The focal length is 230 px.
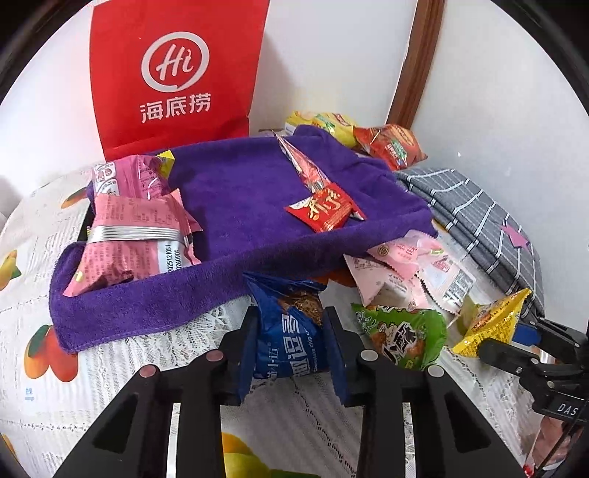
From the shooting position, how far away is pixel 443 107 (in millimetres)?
412

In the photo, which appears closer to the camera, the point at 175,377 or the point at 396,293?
the point at 175,377

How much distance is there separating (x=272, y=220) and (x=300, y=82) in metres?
0.372

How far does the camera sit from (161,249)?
0.130 metres

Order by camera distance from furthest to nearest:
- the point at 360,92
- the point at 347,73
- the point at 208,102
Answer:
1. the point at 360,92
2. the point at 347,73
3. the point at 208,102

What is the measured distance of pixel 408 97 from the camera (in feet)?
1.526

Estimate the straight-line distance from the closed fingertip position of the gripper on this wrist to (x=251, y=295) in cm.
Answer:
3.8

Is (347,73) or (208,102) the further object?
(347,73)

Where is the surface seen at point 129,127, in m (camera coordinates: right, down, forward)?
(-0.211, -0.168, 0.201)

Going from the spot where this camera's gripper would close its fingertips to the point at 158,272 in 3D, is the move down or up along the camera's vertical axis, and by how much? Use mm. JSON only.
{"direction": "up", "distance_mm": 24}

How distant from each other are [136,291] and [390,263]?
0.614 ft

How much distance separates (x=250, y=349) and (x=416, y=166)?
1.602 ft

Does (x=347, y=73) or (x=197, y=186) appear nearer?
(x=197, y=186)

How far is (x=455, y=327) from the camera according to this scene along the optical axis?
160 millimetres

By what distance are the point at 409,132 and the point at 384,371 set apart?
521 millimetres

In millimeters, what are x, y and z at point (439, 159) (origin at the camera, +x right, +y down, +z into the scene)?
(423, -275, 497)

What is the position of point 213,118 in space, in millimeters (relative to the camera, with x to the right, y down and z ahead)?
(-108, -191, 260)

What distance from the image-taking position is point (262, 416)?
0.340 ft

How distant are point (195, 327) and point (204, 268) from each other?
4.2cm

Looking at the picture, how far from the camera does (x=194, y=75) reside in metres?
0.193

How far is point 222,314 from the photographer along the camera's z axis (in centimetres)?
14.3

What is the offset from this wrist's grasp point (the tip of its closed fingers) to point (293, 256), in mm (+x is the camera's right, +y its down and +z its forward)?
(2, -34, 19)

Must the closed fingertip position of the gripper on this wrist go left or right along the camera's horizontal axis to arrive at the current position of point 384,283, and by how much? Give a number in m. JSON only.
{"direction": "right", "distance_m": 0.068}

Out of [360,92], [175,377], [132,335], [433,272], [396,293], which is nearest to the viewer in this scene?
[175,377]

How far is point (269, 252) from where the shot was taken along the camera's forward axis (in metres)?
0.142

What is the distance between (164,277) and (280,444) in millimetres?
117

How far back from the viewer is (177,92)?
7.95 inches
